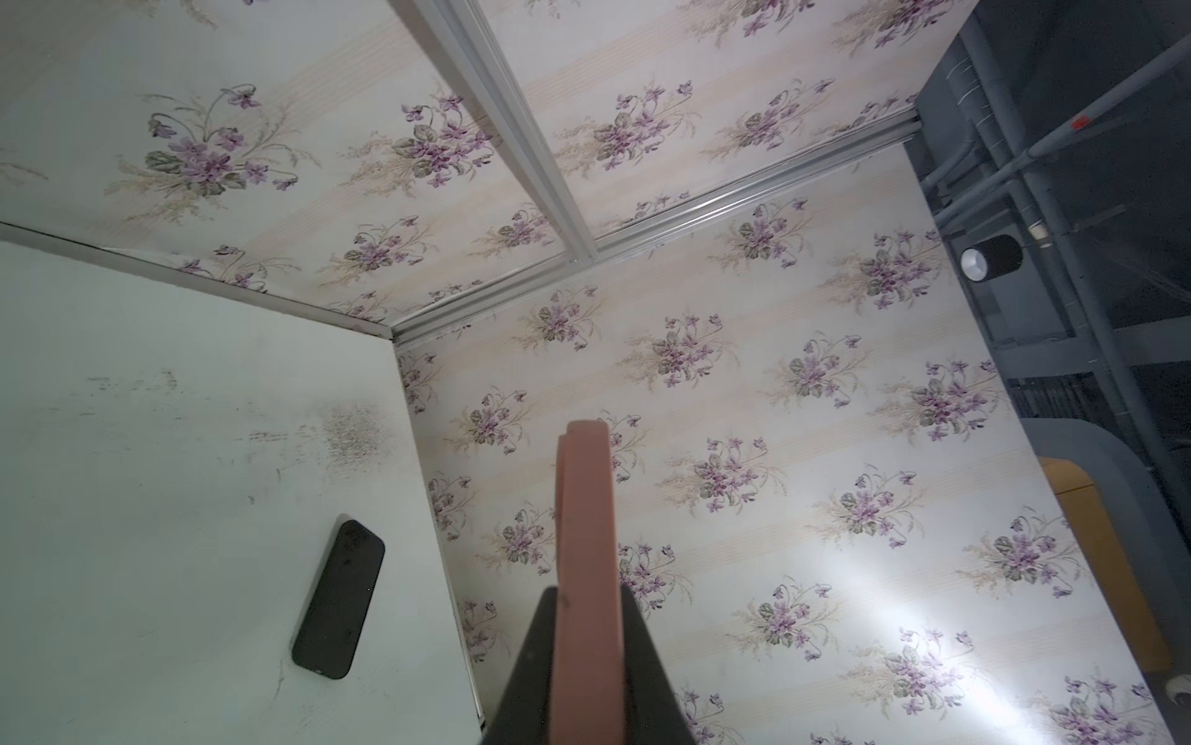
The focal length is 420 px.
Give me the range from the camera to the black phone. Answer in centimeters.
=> I'd say 46.8 cm.
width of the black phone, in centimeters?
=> It measures about 6.8 cm.
